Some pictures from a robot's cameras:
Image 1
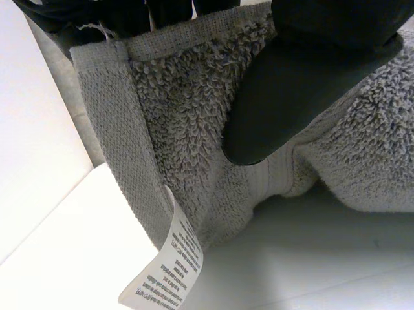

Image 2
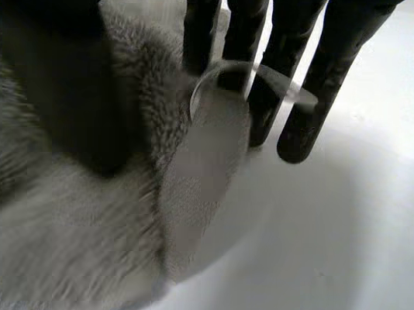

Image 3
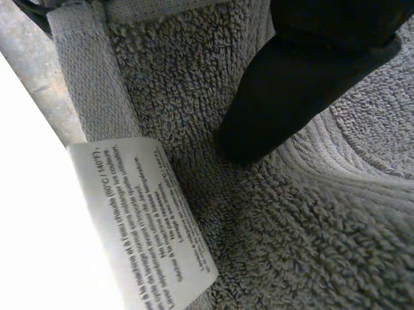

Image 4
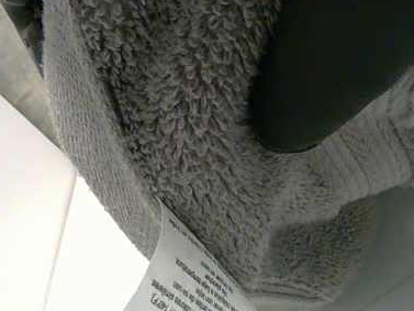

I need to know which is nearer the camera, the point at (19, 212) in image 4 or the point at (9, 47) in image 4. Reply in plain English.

Out of the point at (19, 212) in image 4 and the point at (9, 47) in image 4, closest to the camera is the point at (19, 212) in image 4.

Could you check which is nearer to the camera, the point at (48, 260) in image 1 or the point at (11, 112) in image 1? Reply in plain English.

From the camera's viewpoint, the closer of the point at (48, 260) in image 1 and the point at (11, 112) in image 1 is the point at (48, 260) in image 1.

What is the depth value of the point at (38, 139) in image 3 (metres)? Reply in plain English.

The range from the camera to the point at (38, 139) in image 3 is 0.459 metres.

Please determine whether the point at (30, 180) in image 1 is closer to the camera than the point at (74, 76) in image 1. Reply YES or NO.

YES

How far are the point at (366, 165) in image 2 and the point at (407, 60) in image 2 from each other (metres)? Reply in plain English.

Taking depth into account, the point at (366, 165) in image 2 and the point at (407, 60) in image 2 are 0.181 metres apart.

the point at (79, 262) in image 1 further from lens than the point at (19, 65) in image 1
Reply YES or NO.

NO

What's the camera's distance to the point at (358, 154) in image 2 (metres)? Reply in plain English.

Relative to the camera, the point at (358, 154) in image 2 sits at a depth of 0.168 metres.

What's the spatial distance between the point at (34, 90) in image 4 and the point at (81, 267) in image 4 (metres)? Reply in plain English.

From the point at (34, 90) in image 4 to the point at (81, 267) in image 4 it is 0.346 metres.

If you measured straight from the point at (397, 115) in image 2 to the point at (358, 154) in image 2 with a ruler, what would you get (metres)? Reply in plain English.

The 3D distance between the point at (397, 115) in image 2 and the point at (358, 154) in image 2 comes to 0.061 metres.

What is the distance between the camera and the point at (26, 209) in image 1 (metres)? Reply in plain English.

Along the camera's viewing axis, the point at (26, 209) in image 1 is 0.401 metres out.

